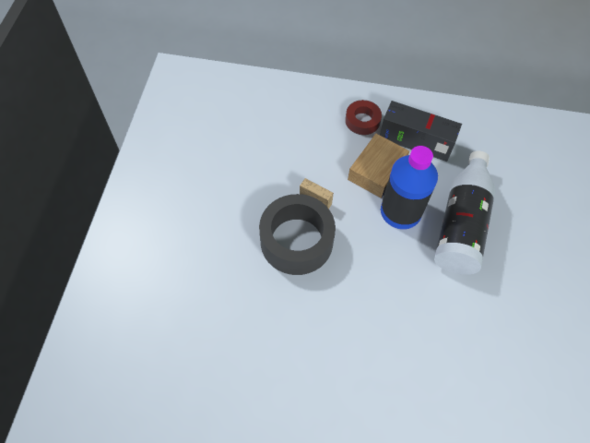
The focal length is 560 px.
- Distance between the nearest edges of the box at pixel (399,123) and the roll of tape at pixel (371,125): 0.007 m
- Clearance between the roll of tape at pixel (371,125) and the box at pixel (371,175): 0.023 m
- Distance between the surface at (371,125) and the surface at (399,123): 0.056 m
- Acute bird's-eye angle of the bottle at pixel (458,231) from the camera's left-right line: 72°
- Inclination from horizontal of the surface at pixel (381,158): 0°
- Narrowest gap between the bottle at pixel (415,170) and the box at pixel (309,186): 0.076 m
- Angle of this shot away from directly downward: 28°
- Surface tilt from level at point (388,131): 90°
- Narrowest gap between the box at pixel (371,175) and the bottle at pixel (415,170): 0.004 m
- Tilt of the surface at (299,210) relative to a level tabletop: 90°
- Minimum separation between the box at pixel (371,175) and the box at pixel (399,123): 0.017 m
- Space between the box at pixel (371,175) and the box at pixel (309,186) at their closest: 0.053 m
